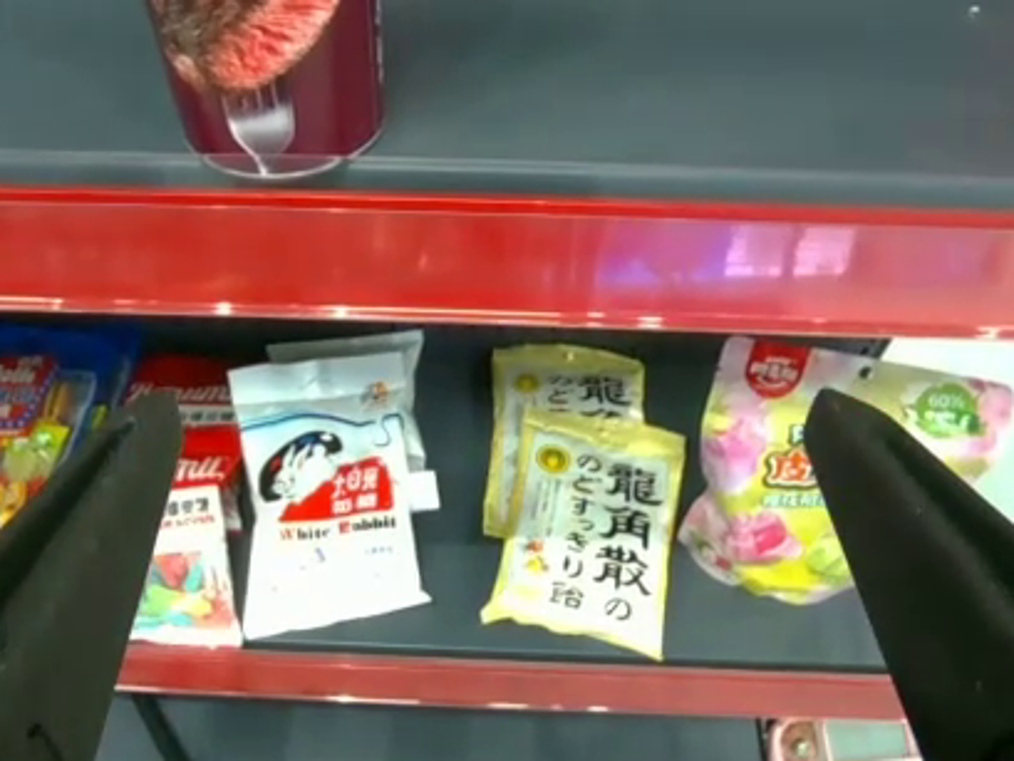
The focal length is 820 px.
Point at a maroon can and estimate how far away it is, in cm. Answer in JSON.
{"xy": [271, 60], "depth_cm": 21.7}
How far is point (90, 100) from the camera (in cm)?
27.5
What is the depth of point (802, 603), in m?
0.622
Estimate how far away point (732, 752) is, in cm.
92.5
